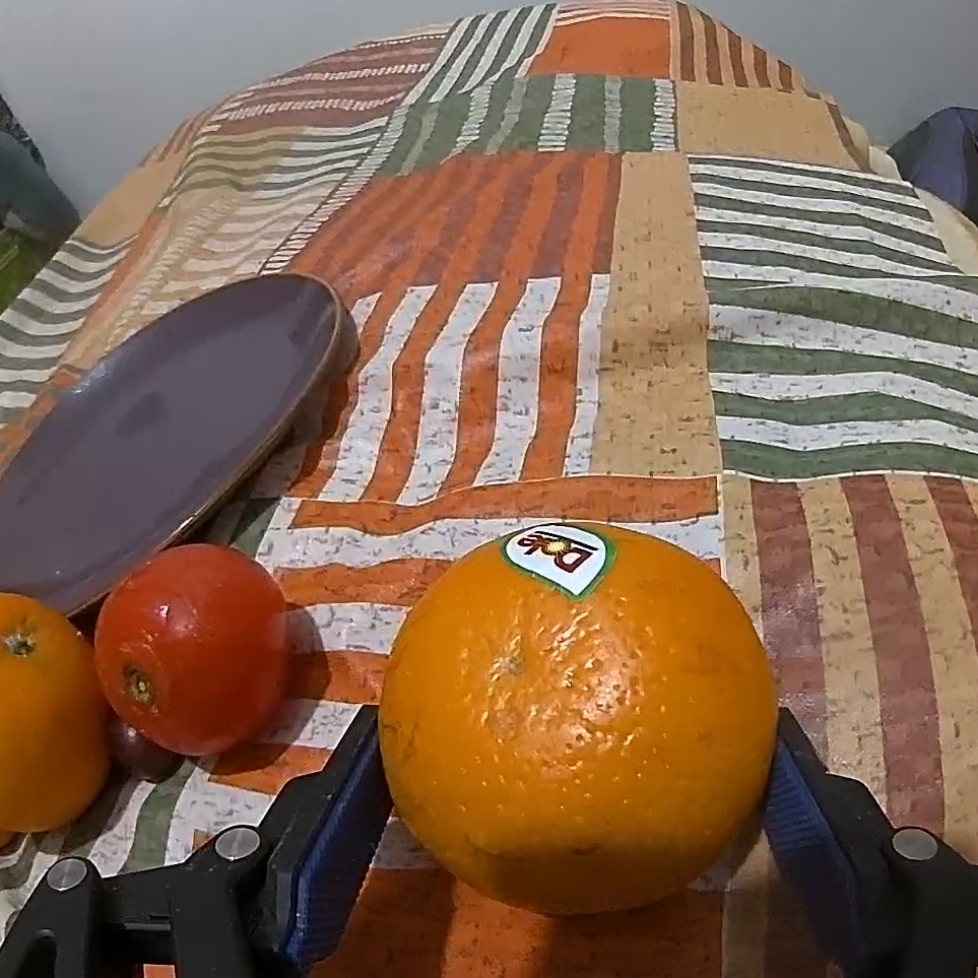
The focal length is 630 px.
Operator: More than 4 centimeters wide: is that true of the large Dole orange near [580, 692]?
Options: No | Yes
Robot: Yes
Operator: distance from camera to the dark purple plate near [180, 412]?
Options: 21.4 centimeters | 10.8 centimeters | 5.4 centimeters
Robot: 21.4 centimeters
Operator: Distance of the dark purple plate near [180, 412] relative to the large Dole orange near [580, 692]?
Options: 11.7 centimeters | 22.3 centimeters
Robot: 22.3 centimeters
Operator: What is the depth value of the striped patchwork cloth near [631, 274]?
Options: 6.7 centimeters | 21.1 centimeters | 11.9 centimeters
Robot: 21.1 centimeters
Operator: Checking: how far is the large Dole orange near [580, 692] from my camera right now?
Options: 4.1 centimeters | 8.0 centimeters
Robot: 8.0 centimeters
